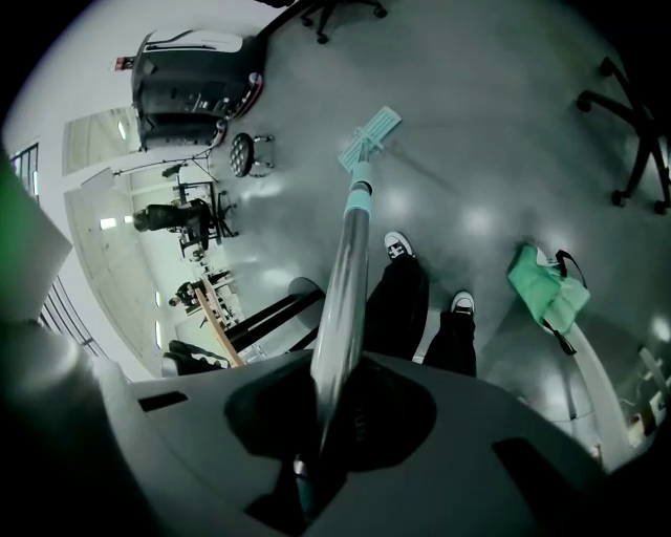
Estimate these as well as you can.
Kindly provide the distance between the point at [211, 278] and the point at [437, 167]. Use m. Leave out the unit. 4.30
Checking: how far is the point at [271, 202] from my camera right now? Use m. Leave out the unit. 1.26
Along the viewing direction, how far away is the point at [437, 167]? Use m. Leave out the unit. 0.53
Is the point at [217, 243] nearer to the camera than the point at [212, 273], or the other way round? point at [217, 243]
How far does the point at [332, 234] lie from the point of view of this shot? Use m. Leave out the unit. 0.98
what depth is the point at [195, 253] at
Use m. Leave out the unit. 5.13
